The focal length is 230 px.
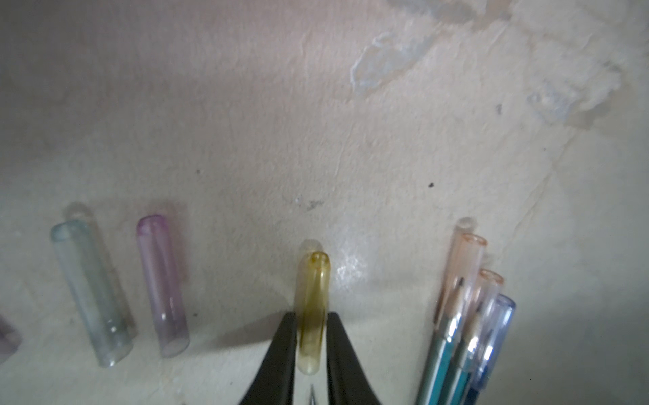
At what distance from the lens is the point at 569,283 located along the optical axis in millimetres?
117

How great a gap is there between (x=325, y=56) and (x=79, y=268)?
0.349ft

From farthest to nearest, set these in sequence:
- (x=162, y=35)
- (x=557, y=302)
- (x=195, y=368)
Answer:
1. (x=557, y=302)
2. (x=195, y=368)
3. (x=162, y=35)

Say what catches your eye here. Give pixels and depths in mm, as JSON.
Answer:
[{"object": "pink cap", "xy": [162, 284], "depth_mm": 79}, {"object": "yellow cap", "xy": [312, 280], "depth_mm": 89}, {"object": "loose teal cap", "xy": [91, 294], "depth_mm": 79}]

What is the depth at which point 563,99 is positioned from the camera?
94mm

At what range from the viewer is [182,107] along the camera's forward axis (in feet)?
0.236

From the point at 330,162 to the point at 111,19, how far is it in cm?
7.5

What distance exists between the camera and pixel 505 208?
10.1 cm

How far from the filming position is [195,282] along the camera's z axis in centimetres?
8.4

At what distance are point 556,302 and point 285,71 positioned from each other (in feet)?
0.557

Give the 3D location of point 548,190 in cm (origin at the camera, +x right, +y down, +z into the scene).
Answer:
(10.7, -0.2, 10.3)

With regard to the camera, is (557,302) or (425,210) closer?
(425,210)

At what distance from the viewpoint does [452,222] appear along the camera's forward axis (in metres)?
0.097

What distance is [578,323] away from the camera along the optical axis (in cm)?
12.5

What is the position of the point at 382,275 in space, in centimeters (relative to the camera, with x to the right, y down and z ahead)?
(2.9, 3.1, 9.7)

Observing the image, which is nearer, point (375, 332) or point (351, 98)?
point (351, 98)

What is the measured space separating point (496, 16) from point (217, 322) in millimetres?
150

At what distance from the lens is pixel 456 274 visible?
0.102 metres
